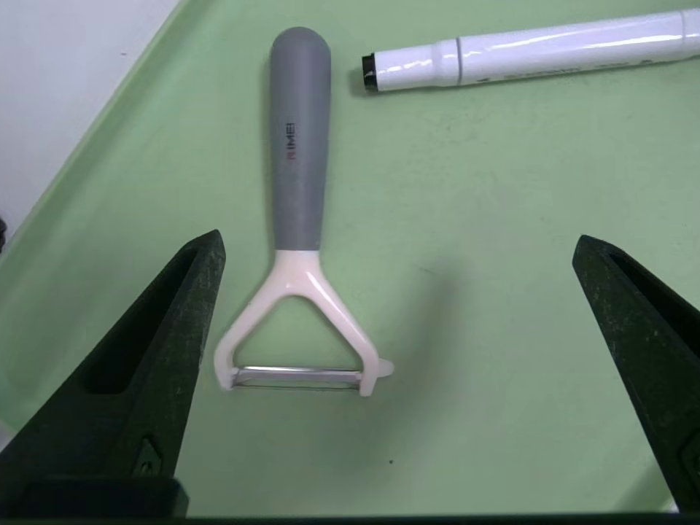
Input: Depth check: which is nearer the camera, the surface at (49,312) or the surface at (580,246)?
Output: the surface at (580,246)
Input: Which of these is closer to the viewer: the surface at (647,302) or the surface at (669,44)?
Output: the surface at (647,302)
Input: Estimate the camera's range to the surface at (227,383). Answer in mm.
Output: 193 millimeters
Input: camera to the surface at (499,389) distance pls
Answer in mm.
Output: 184 millimeters
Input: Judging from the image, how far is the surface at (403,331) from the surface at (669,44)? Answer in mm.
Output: 146 millimeters
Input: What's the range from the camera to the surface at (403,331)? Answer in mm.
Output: 190 millimeters
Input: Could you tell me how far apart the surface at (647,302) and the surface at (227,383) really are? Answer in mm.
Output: 155 millimeters
